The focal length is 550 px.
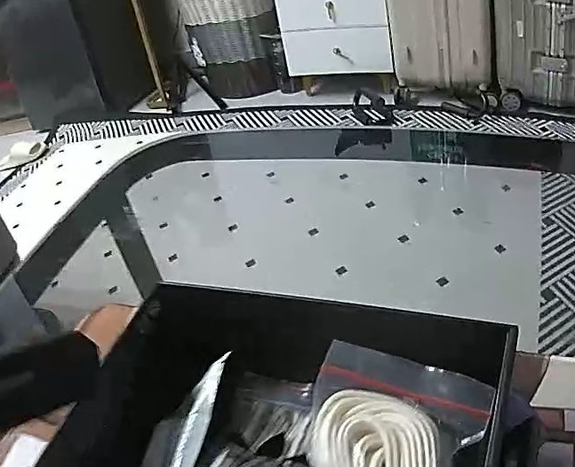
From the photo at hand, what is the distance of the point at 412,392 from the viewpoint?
0.721ft

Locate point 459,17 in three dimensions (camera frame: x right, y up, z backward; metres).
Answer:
(0.467, 0.638, -1.421)

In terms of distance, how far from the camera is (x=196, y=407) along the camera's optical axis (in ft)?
0.75

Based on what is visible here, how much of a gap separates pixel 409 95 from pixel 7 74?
1748mm

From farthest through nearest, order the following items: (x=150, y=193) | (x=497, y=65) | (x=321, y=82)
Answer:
(x=321, y=82), (x=497, y=65), (x=150, y=193)

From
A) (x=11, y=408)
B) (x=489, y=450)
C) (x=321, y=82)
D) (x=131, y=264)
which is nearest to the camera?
(x=11, y=408)

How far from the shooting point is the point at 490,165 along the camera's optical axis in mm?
491

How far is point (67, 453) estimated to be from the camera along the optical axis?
0.21 metres

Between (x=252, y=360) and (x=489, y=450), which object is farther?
(x=252, y=360)

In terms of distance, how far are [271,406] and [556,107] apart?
1522 millimetres

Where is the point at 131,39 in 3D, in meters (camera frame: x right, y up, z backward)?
(-0.623, 0.794, -2.027)

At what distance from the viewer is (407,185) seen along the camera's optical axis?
0.49 metres

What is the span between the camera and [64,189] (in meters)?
1.67

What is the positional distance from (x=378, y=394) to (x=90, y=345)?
126mm

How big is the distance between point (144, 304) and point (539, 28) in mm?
1450

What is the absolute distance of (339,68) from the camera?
1.70m

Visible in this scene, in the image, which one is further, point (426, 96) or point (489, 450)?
point (426, 96)

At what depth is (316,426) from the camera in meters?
0.21

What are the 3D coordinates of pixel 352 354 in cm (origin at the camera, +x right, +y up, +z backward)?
(2.9, -5.3, -23.5)

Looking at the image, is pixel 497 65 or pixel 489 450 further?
pixel 497 65

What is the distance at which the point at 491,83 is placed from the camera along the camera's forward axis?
152.7 centimetres

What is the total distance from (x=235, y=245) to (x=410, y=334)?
264 mm

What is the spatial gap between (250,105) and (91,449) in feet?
5.68
